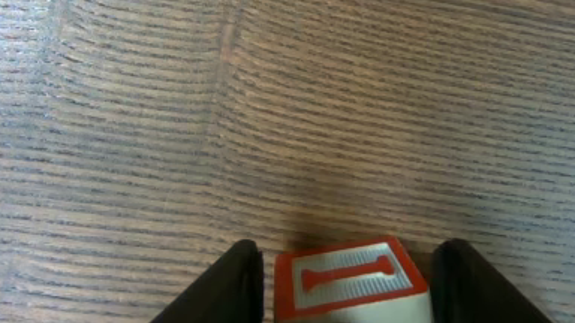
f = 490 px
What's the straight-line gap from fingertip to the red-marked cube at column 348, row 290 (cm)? about 0.5 centimetres
